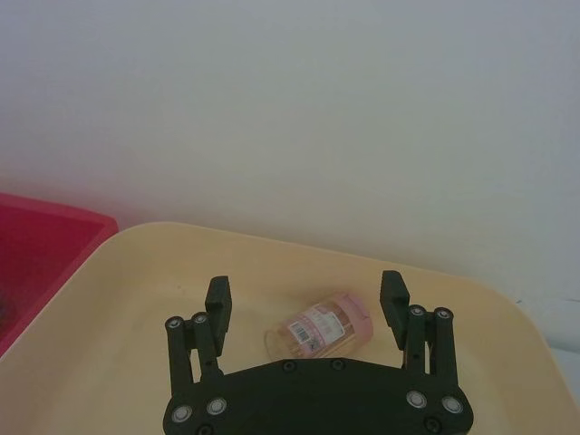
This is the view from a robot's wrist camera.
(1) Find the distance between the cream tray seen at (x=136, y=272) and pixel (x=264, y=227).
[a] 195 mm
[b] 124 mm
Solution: b
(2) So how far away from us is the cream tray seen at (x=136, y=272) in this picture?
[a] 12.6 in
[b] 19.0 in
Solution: a
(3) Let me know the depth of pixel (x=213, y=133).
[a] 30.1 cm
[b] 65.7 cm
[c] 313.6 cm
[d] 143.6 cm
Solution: a
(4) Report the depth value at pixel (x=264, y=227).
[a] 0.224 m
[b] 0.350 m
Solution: b
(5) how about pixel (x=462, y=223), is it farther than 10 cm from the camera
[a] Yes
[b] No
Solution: a
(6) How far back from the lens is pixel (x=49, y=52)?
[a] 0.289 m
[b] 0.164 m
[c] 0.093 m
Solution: a
